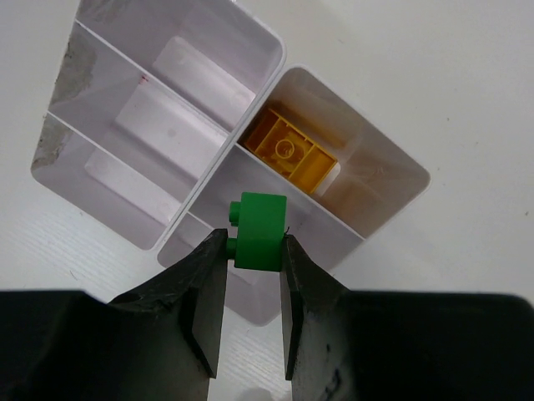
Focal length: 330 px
Query: If the camera may only move in a straight line, which of the green brick at (260, 230) or the yellow brick at (292, 154) is the shorter trip to bump?
Result: the green brick
Query: If objects in the photo were listed from top to bottom, which of the green brick at (260, 230) or the yellow brick at (292, 154) would come earlier?
Result: the yellow brick
Query: If you crop this photo from the top edge downward, is the yellow brick at (292, 154) the last of the two to be cut away, compared with the green brick at (260, 230)?
Result: no
Query: Suppose the yellow brick at (292, 154) and the green brick at (260, 230) were shifted, keeping their distances from the camera, so it looked straight through both. Which would be at the back, the green brick at (260, 230) or the yellow brick at (292, 154)?
Result: the yellow brick
